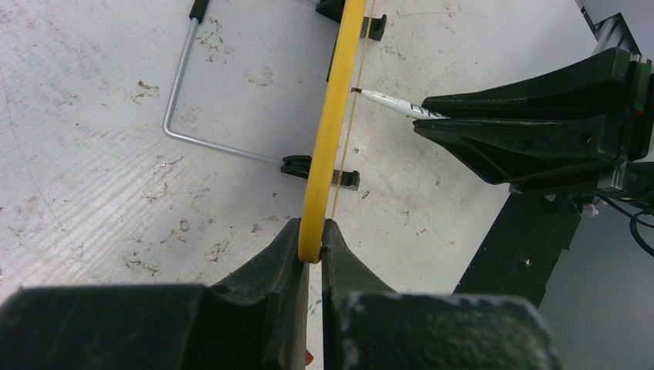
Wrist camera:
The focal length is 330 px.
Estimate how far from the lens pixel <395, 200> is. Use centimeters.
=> Approx. 34.3 cm
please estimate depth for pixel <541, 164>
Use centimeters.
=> Approx. 21.6 cm
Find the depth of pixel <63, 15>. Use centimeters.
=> Approx. 22.8 cm
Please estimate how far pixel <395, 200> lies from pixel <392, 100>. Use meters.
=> Approx. 0.121 m
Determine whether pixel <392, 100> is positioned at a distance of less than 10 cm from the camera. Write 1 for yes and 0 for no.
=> 0
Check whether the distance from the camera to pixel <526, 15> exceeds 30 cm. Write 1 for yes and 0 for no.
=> 1
